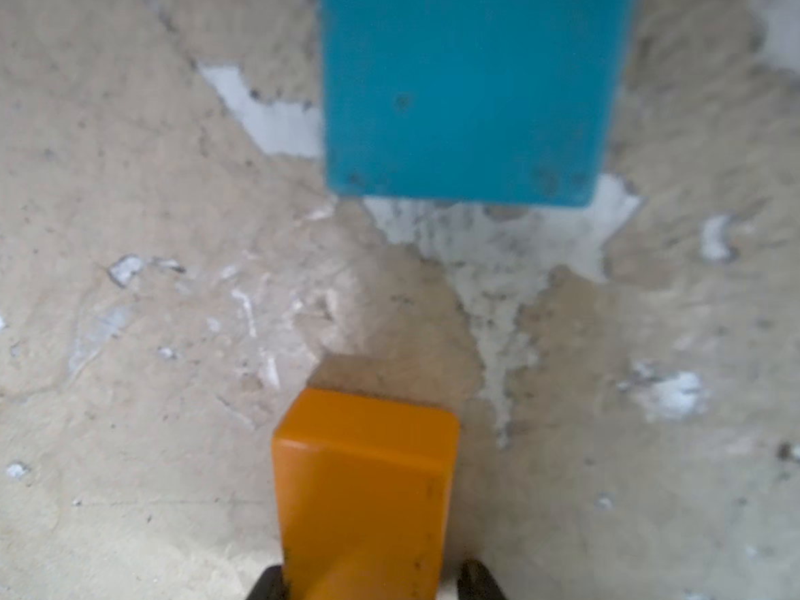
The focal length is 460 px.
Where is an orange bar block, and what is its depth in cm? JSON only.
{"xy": [364, 457], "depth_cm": 7.1}
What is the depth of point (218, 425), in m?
0.09
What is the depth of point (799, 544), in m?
0.08
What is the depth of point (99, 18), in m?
0.06
